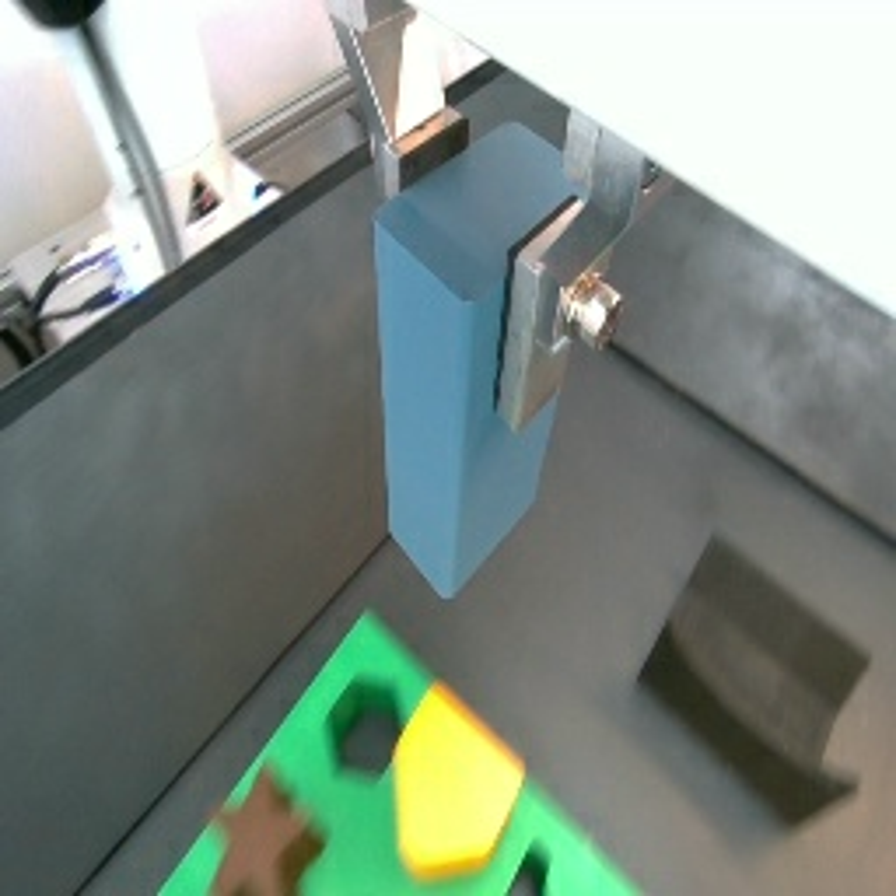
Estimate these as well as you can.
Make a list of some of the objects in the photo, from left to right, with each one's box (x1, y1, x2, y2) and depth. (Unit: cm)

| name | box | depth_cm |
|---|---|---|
| green shape sorter board | [161, 612, 637, 896] | 33.1 |
| brown star block | [214, 770, 322, 896] | 27.8 |
| yellow block | [392, 682, 525, 878] | 29.1 |
| dark gray curved block | [640, 539, 868, 822] | 41.6 |

